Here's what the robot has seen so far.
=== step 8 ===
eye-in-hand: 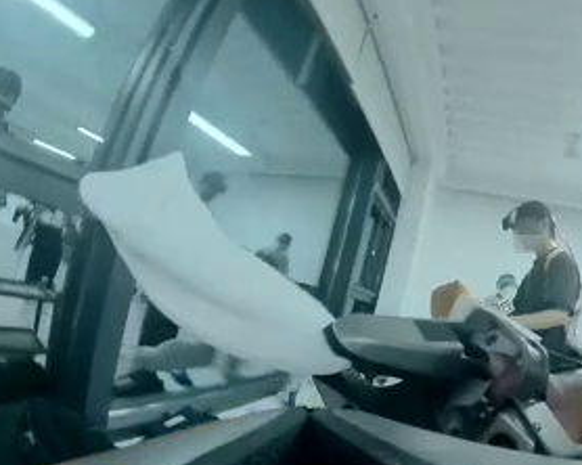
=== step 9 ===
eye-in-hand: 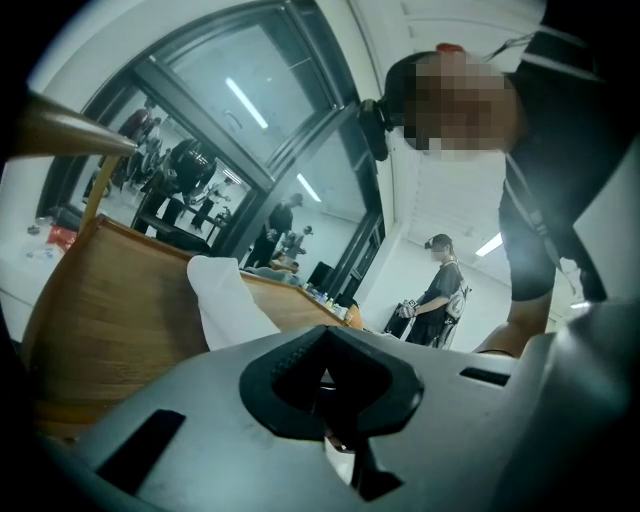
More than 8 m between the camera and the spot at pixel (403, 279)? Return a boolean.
False
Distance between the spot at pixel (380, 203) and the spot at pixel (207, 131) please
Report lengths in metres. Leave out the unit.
2.19
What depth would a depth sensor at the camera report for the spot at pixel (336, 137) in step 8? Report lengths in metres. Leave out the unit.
2.16
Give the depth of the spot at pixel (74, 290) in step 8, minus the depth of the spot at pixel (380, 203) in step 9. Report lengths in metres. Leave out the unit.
-1.40
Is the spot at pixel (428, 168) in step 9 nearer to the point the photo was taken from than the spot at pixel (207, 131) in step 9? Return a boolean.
False
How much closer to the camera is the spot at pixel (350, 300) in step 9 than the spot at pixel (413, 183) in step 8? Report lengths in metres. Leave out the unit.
0.66
